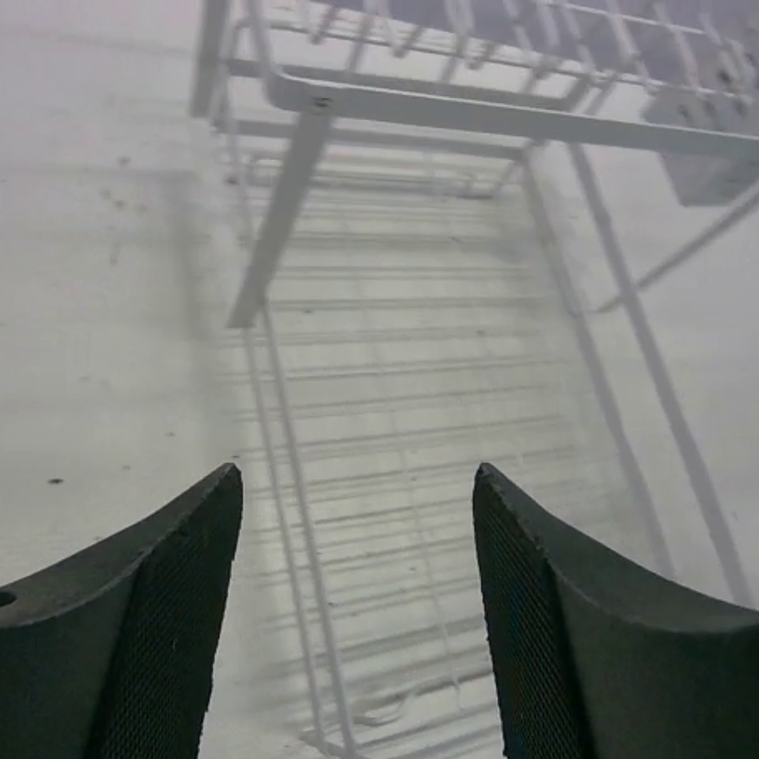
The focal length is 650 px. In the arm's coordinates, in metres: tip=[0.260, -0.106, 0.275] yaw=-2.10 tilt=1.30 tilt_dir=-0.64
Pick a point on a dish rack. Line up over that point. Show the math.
Dish rack: pixel (415, 345)
Where the gripper would land: (208, 629)
Offset right in the image ≈ 0.131 m
Offset up in the image ≈ 0.211 m
Image right, in the arm's axes = (cos(yaw), sin(yaw)) = (cos(-2.10), sin(-2.10)) = (-0.505, -0.863)
Image up, in the arm's axes = (-sin(yaw), cos(yaw)) = (0.863, -0.505)
Move = offset right × image right + offset up × image up = 0.131 × (-0.505, -0.863) + 0.211 × (0.863, -0.505) = (0.116, -0.220) m
Goal = tip + move = (0.260, -0.106) + (0.116, -0.220) = (0.376, -0.326) m
Length of the move = √(0.116² + (-0.220)²) = 0.249 m
Already lined up (within 0.02 m)? 0.249 ≥ 0.02, so no
